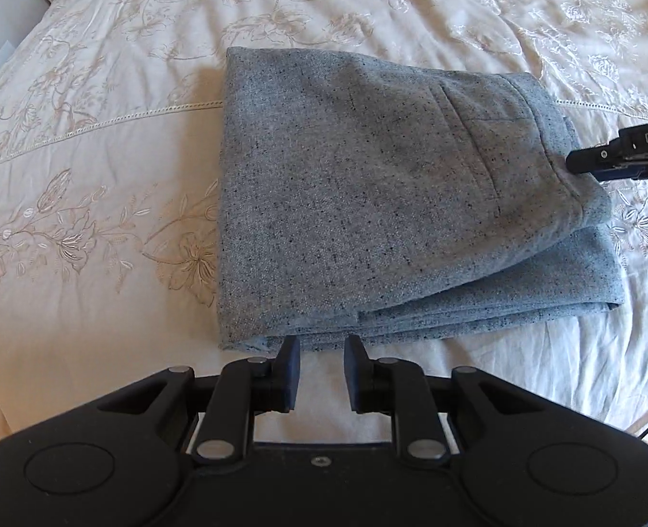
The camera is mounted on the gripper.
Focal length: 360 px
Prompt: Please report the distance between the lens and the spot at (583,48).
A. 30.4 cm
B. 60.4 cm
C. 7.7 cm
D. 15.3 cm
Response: A

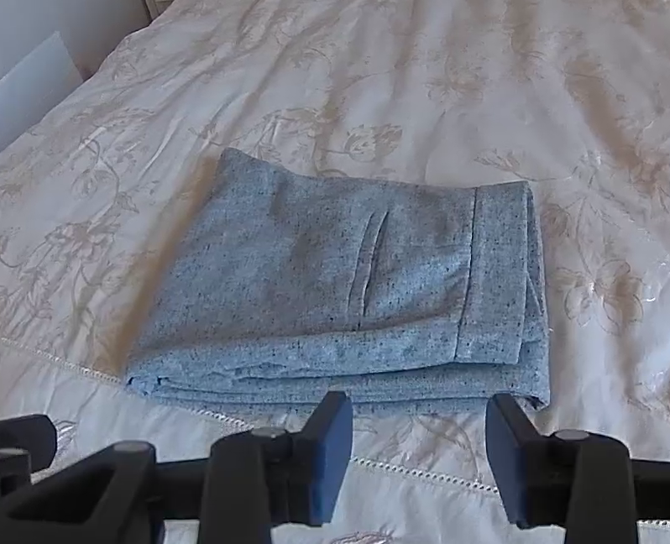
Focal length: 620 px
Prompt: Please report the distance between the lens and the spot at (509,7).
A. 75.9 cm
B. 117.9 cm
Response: A

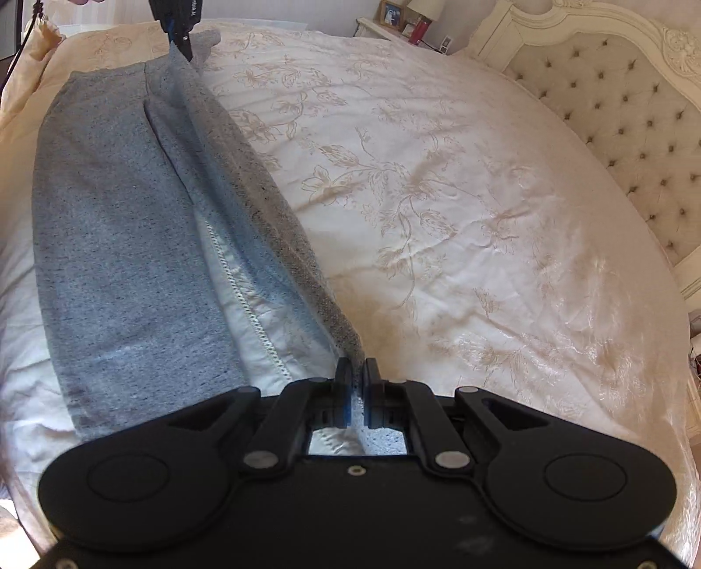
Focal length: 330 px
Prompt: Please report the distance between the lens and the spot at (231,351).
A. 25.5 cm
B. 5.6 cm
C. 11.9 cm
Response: A

